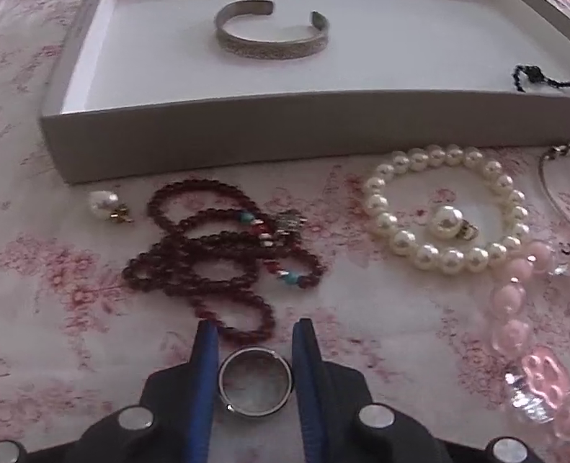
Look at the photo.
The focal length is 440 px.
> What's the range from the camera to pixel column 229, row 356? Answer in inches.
4.9 inches
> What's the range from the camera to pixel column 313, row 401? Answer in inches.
3.3 inches
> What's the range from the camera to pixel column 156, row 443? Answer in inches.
2.7 inches
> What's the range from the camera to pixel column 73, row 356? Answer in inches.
4.8 inches
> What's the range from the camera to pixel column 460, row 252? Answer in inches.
5.8 inches
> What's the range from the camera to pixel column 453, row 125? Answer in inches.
6.9 inches
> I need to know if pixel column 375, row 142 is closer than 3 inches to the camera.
no
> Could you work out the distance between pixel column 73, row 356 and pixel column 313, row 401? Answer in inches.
3.2 inches
